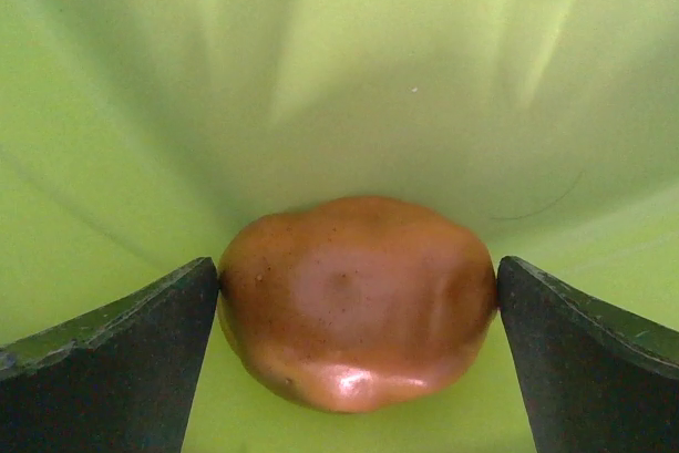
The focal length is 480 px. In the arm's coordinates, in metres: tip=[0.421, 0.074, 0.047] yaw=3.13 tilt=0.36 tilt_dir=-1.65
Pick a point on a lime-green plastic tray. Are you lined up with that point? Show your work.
Lime-green plastic tray: pixel (150, 91)
Spot straight below the gripper: (356, 263)
Gap right in the image ≈ -0.065 m
Gap up in the image ≈ 0.047 m
Image right, in the arm's axes = (cos(yaw), sin(yaw)) = (cos(3.13), sin(3.13)) = (-1.000, 0.012)
Image up, in the arm's axes = (-sin(yaw), cos(yaw)) = (-0.012, -1.000)
Move = gap right × image right + gap up × image up = -0.065 × (-1.000, 0.012) + 0.047 × (-0.012, -1.000) = (0.064, -0.048) m
Target = tip + move = (0.421, 0.074) + (0.064, -0.048) = (0.485, 0.026) m
Length of the move = √(0.064² + (-0.048)²) = 0.080 m
Lined up (within 0.02 m)? 0.080 ≥ 0.02, so no
